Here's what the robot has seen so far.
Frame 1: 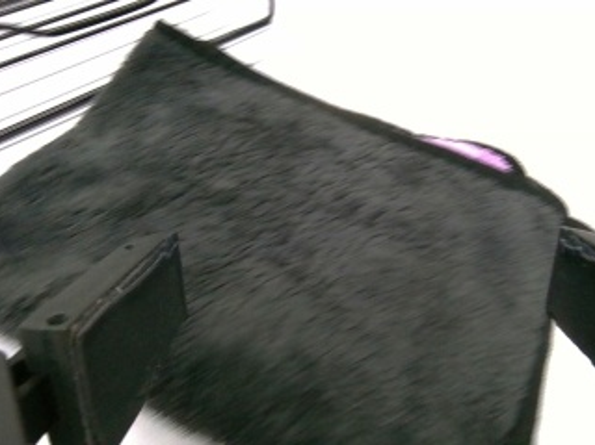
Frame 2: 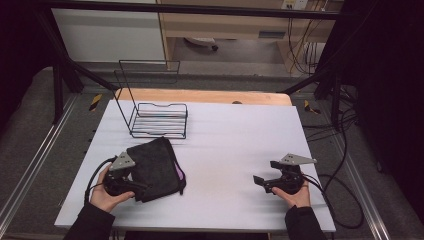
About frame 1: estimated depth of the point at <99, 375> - 6 cm
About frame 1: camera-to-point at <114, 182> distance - 16 cm
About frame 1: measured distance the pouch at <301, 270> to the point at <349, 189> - 4 cm
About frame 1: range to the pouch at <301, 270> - 15 cm
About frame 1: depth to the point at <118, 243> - 15 cm
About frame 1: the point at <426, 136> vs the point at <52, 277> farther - the point at <426, 136>
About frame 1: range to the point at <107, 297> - 7 cm
